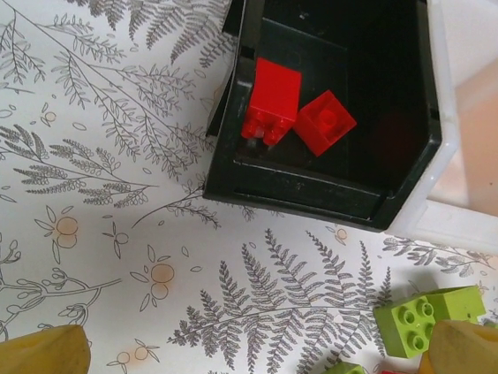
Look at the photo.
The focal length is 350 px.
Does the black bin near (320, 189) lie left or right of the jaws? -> right
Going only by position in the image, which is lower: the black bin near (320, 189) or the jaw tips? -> the jaw tips
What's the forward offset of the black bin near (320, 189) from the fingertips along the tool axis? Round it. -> 12 cm
